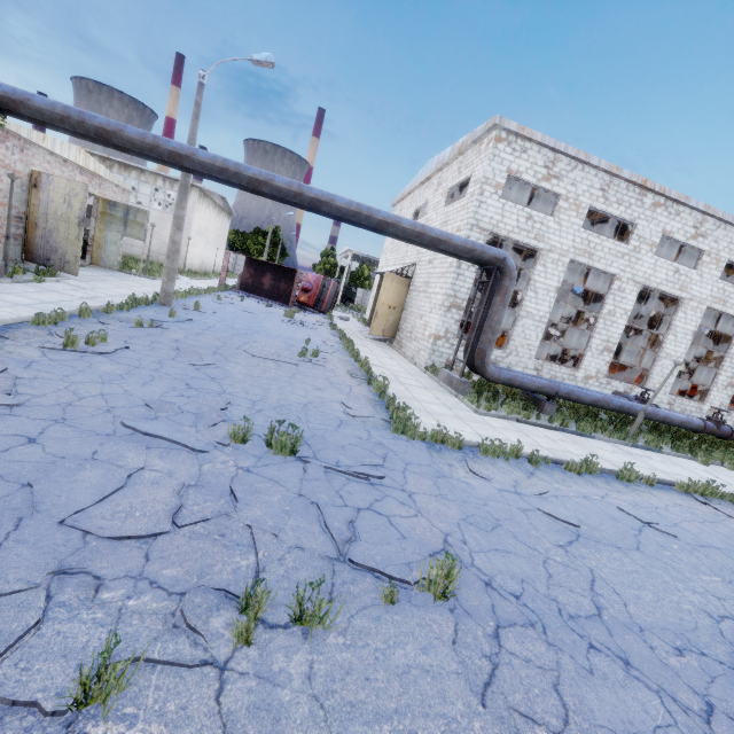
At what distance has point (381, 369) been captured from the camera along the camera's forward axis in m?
14.4

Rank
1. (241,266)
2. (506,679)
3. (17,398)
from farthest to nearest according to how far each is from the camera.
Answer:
(241,266) > (17,398) > (506,679)

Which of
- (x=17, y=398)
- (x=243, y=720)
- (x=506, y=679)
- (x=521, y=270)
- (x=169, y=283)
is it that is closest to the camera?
(x=243, y=720)

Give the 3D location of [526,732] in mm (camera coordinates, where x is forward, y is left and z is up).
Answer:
(2586, -1127, -2574)

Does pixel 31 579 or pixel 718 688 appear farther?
pixel 718 688

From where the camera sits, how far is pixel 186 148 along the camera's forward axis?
10.4m

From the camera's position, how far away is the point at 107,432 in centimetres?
485

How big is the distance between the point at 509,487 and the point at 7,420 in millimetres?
7489

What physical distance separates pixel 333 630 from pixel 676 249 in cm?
3367

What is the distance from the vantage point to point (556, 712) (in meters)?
2.78

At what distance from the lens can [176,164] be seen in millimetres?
11391

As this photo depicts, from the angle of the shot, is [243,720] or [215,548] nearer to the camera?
[243,720]

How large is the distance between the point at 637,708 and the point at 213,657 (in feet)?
11.1

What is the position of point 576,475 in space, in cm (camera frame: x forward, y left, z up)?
(833, -475, -246)

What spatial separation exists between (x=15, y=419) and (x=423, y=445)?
21.0 feet

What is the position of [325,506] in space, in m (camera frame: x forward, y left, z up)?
(4.50, 0.51, -1.71)

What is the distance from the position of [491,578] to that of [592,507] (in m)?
3.89

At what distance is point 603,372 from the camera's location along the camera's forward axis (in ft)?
65.0

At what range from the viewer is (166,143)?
33.8 ft

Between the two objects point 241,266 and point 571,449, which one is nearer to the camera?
point 571,449

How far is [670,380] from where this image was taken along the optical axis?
67.9 ft

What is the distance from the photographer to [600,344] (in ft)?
63.6

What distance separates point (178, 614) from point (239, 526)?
96cm
